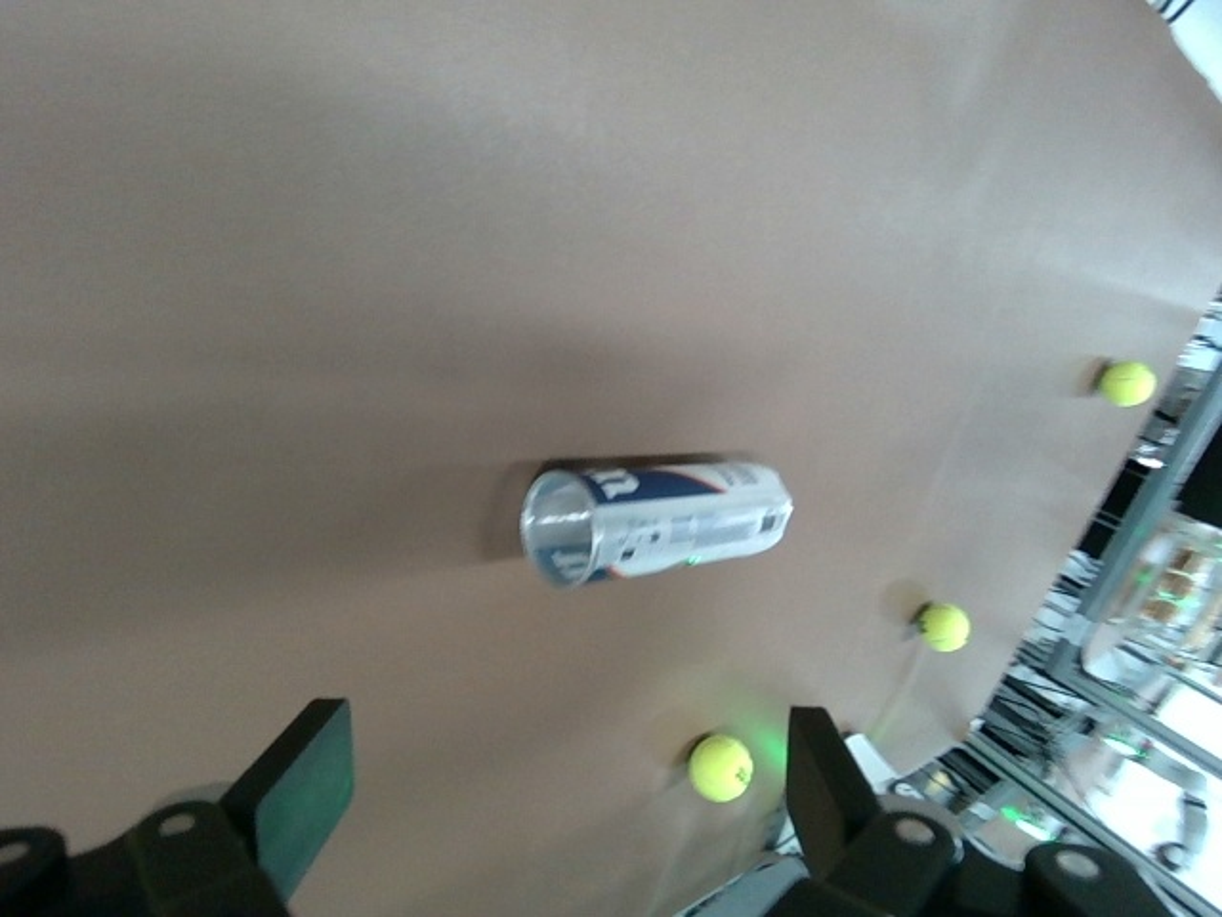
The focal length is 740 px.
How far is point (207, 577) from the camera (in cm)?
38.2
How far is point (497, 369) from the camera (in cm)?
43.8
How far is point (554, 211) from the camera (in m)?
0.41
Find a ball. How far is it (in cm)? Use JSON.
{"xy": [718, 765], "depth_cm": 79.7}
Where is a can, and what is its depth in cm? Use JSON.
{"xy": [604, 524], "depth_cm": 45.6}
